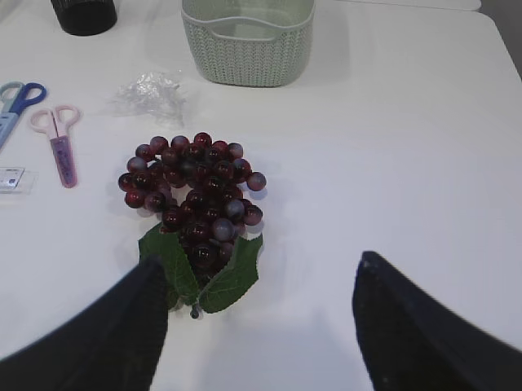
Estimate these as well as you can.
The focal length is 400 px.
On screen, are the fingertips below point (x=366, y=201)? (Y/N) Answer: Y.
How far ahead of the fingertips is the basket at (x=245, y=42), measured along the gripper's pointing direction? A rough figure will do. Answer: 38 cm.
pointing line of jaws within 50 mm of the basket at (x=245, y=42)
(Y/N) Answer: Y.
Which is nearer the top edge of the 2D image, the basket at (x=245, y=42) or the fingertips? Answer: The basket at (x=245, y=42).
